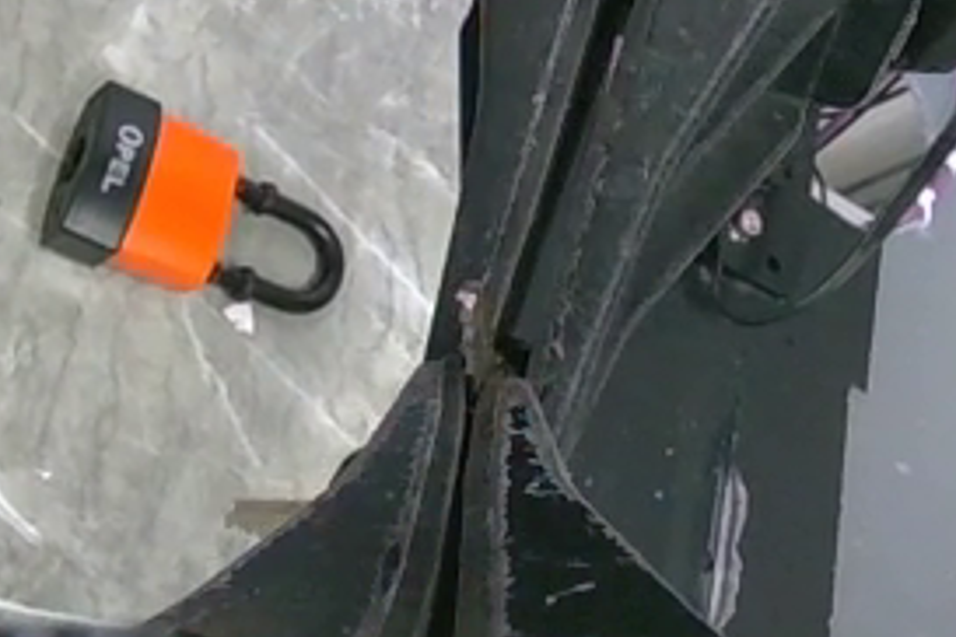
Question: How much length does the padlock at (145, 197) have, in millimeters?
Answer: Roughly 84 millimeters.

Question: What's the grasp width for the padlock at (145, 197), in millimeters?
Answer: Roughly 41 millimeters.

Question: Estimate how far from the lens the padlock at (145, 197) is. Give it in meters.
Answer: Roughly 0.350 meters.

